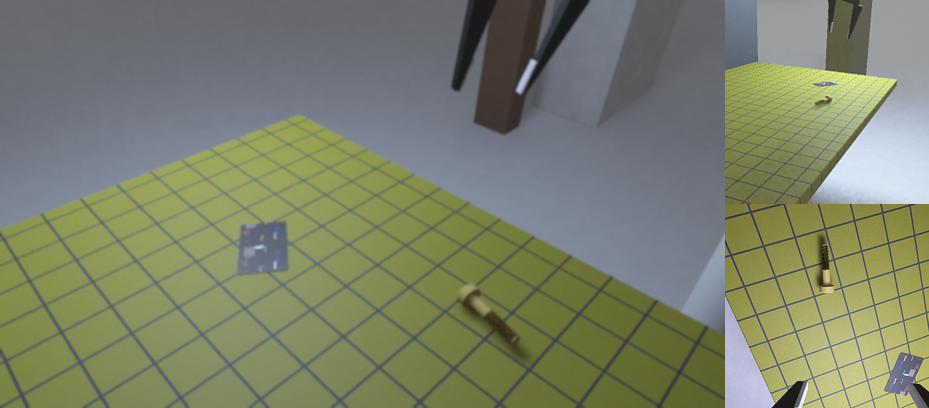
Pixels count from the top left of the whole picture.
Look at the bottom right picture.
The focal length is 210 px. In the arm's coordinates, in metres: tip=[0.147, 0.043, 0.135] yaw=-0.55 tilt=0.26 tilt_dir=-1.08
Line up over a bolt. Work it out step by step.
Bolt: pixel (825, 272)
Where the gripper would land: (820, 304)
Gap right in the picture ≈ 0.006 m
Gap up in the picture ≈ 0.053 m
Picture right, in the arm's axes = (cos(yaw), sin(yaw)) = (cos(-0.55), sin(-0.55)) = (0.853, -0.523)
Picture up, in the arm's axes = (-sin(yaw), cos(yaw)) = (0.523, 0.853)
Move = gap right × picture right + gap up × picture up = 0.006 × (0.853, -0.523) + 0.053 × (0.523, 0.853) = (0.033, 0.042) m
Target = tip + move = (0.147, 0.043) + (0.033, 0.042) = (0.180, 0.085) m
Distance to move = √(0.033² + 0.042²) = 0.053 m
Lined up before moving (within 0.02 m)? 0.053 ≥ 0.02, so no
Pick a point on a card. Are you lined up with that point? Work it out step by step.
Card: pixel (903, 373)
Where the gripper would land: (820, 304)
Gap right in the picture ≈ 0.159 m
Gap up in the picture ≈ -0.145 m
Picture right, in the arm's axes = (cos(yaw), sin(yaw)) = (cos(-0.55), sin(-0.55)) = (0.853, -0.523)
Picture up, in the arm's axes = (-sin(yaw), cos(yaw)) = (0.523, 0.853)
Move = gap right × picture right + gap up × picture up = 0.159 × (0.853, -0.523) + (-0.145) × (0.523, 0.853) = (0.060, -0.207) m
Target = tip + move = (0.147, 0.043) + (0.060, -0.207) = (0.207, -0.164) m
Distance to move = √(0.060² + (-0.207)²) = 0.216 m
Lined up (within 0.02 m)? 0.216 ≥ 0.02, so no
